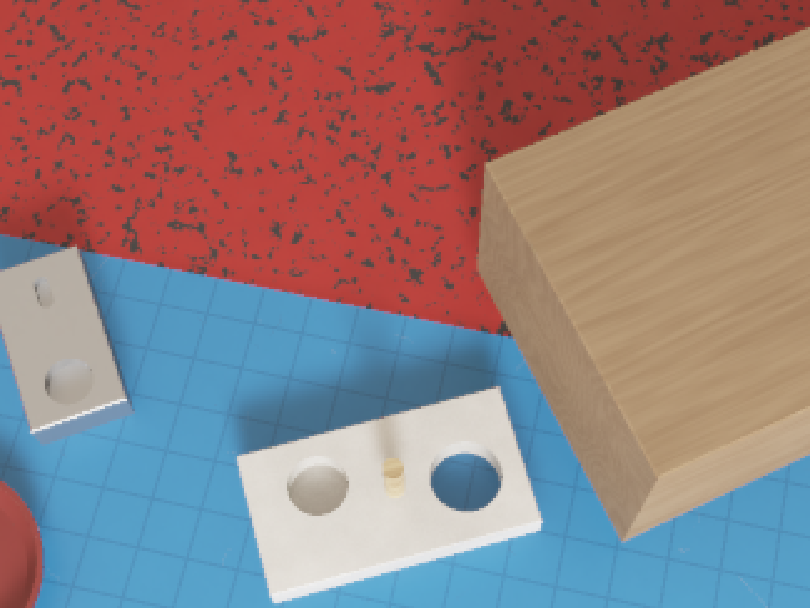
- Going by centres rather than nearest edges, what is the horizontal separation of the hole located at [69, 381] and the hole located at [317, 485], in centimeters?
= 10.6
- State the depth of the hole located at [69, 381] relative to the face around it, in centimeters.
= 0.7
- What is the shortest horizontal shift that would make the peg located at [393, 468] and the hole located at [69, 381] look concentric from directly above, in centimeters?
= 13.4
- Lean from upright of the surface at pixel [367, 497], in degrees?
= 90
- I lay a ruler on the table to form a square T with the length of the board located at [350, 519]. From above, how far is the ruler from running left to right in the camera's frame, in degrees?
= 77
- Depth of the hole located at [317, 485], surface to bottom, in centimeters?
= 1.1
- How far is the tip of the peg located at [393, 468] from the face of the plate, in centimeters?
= 2.7
